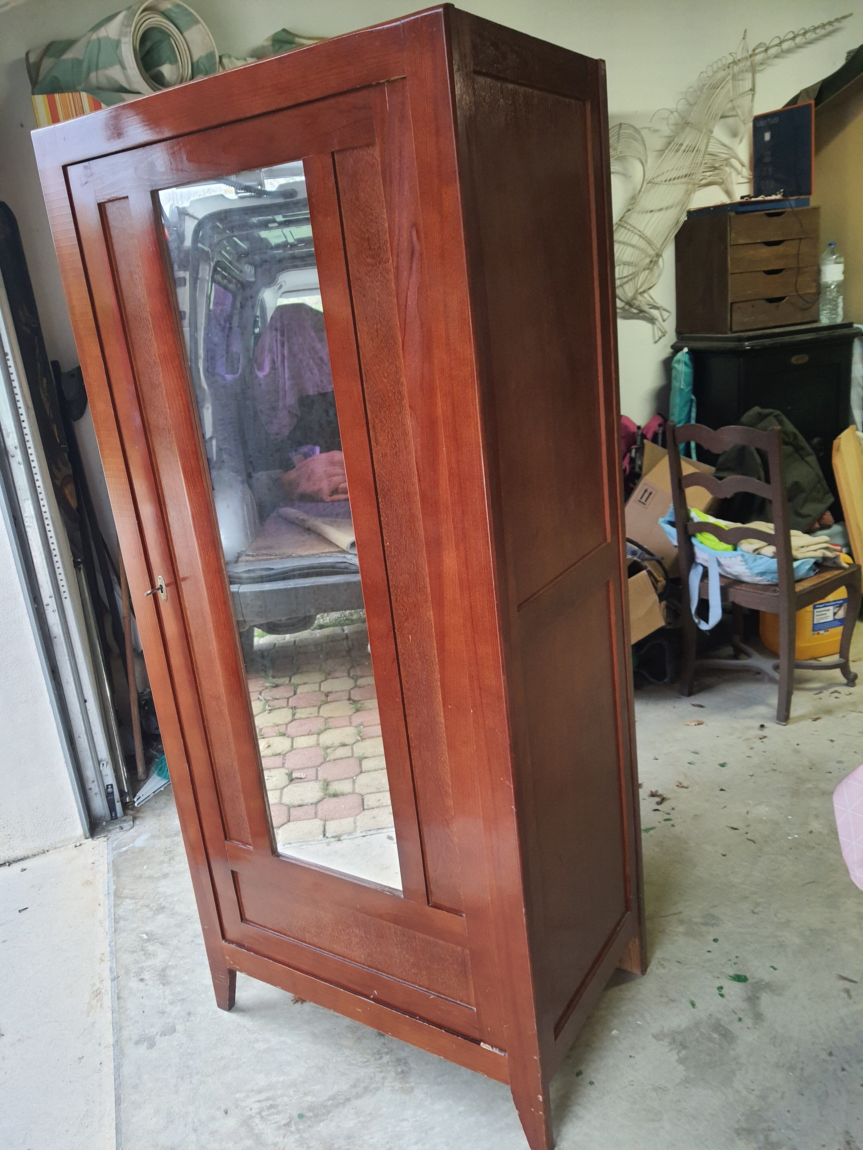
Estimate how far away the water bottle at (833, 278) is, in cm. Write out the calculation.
Edges: (832, 242), (831, 324)
Real span ≈ 32.2 cm
Span in pixels = sqrt((832 - 831)^2 + (324 - 242)^2) = 82 px
Focal length ≈ 860 px
Distance = focal length * real span / span in pixels = 860 * 32.2 / 82 = 337.7 cm
